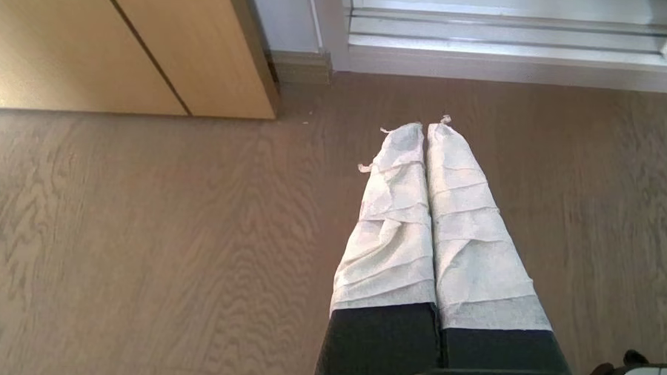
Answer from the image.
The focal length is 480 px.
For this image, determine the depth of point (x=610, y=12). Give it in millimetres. 856 millimetres.
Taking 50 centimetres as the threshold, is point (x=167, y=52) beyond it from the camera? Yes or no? Yes.
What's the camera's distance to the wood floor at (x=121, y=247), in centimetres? 81.9 centimetres.
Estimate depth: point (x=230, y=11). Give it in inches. 24.2 inches.
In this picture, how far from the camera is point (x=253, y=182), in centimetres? 84.7 centimetres.
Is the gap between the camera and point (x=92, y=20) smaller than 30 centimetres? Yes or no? No.
